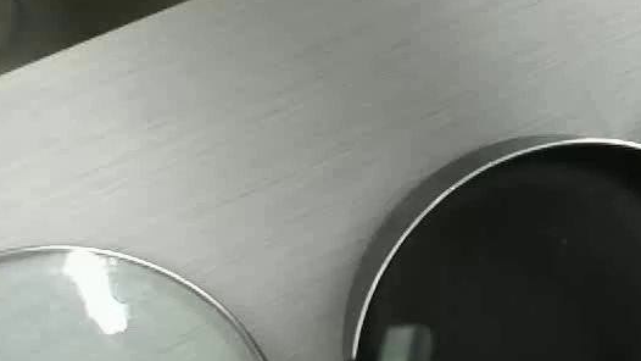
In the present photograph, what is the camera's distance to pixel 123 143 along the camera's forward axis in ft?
1.79

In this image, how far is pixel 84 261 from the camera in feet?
1.80

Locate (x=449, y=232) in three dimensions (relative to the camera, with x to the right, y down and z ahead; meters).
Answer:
(0.078, 0.031, 0.540)

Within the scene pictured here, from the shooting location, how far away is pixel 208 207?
1.796ft

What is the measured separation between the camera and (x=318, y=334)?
0.56 m

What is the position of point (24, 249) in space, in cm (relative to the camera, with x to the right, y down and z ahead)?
(-16.2, 4.0, 54.4)

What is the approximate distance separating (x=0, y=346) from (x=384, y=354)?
456mm

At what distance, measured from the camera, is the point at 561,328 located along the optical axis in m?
0.55

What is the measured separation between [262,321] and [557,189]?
197 millimetres

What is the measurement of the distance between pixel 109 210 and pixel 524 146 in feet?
0.79

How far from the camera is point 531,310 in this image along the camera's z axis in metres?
0.55

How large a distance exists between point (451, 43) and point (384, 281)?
14.9 centimetres

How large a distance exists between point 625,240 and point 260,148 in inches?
9.05

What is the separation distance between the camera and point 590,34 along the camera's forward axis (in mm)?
540

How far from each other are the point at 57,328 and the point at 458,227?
239 millimetres

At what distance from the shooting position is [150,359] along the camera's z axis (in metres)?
0.55

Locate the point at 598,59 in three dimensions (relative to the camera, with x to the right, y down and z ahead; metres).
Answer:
(0.172, -0.076, 0.542)

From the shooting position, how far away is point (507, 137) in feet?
1.79
